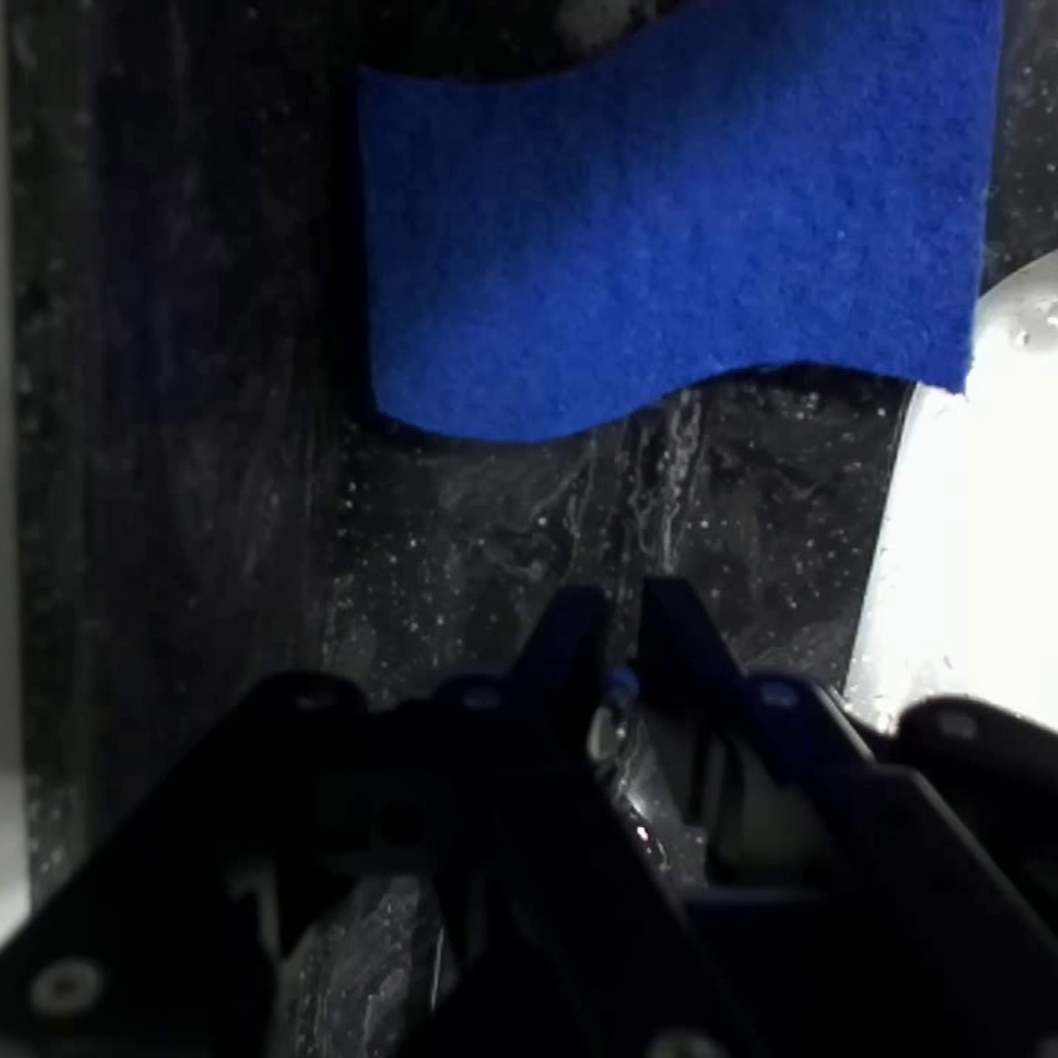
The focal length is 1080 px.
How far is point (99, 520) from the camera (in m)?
0.16
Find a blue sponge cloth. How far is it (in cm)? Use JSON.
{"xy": [673, 215], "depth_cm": 19.6}
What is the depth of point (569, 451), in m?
0.23
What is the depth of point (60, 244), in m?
0.14
